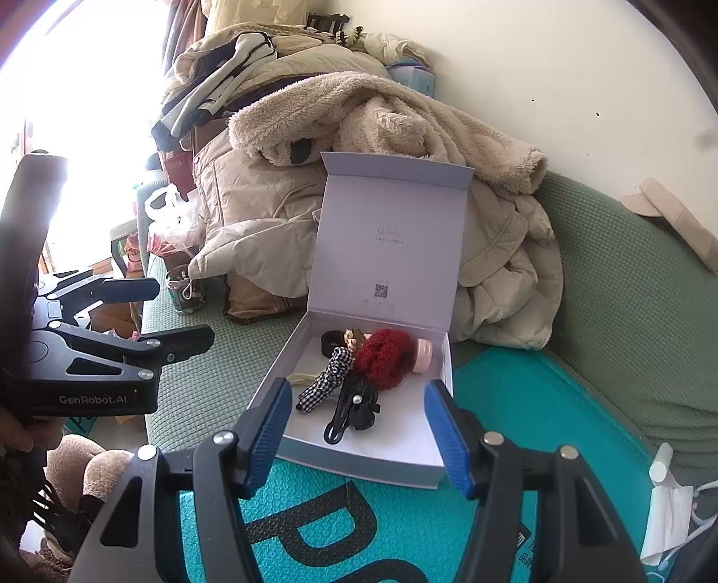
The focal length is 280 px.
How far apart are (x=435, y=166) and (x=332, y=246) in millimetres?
200

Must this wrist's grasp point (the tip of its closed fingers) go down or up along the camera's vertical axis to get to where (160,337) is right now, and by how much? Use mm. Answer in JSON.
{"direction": "up", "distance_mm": 22}

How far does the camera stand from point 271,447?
8.8cm

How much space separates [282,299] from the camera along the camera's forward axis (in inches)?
19.61

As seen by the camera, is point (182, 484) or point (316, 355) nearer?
point (182, 484)

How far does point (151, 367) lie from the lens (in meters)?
0.10

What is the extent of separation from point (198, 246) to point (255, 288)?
0.16 meters

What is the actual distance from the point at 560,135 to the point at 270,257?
707 millimetres

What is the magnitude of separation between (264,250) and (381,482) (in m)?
0.36

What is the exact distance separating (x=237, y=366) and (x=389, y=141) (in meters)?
0.42

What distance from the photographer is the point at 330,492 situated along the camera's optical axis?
257 millimetres

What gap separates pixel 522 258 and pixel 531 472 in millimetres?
473

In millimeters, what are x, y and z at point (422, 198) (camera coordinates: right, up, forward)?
(102, 174, 396)

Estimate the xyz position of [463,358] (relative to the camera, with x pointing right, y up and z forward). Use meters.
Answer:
(0.182, -0.081, 0.439)

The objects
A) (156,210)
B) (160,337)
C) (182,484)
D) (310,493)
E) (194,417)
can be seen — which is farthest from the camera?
(156,210)

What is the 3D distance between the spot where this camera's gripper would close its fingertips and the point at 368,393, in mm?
214

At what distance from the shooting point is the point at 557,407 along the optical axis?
0.34 metres

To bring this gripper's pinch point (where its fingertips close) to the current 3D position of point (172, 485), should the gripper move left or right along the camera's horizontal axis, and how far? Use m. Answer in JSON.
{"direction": "left", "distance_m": 0.059}

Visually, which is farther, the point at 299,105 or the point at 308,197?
the point at 308,197

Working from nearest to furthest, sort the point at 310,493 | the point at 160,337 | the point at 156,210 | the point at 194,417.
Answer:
1. the point at 160,337
2. the point at 310,493
3. the point at 194,417
4. the point at 156,210

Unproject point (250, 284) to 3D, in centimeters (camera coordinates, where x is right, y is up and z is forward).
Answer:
(-20.0, 4.9, 49.3)

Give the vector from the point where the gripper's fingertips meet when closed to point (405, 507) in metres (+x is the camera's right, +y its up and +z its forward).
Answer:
(0.054, -0.181, 0.114)

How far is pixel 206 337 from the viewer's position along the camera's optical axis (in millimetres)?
150

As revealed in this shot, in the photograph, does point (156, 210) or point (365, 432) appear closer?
point (365, 432)

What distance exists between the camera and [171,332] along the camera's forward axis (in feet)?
0.42

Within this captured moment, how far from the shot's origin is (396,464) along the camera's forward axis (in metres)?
0.24

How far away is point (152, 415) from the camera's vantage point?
30.9 cm
